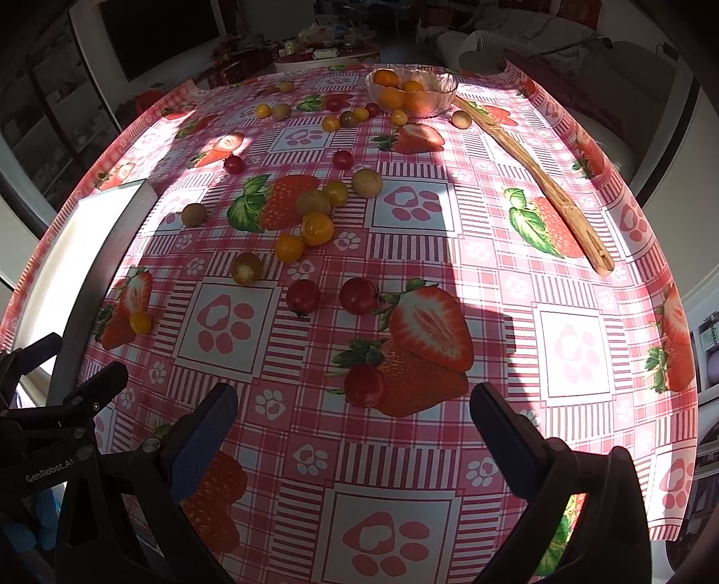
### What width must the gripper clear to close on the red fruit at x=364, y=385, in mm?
21 mm

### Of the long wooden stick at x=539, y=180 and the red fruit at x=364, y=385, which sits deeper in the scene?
The long wooden stick

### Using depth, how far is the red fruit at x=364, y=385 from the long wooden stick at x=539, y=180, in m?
0.266 m

